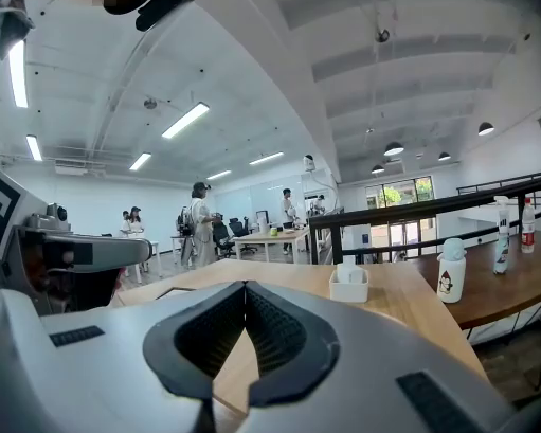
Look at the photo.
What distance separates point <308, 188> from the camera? 5.57 metres.
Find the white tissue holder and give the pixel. <348, 288>
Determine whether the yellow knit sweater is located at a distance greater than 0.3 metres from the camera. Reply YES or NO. Can't see any yellow knit sweater.
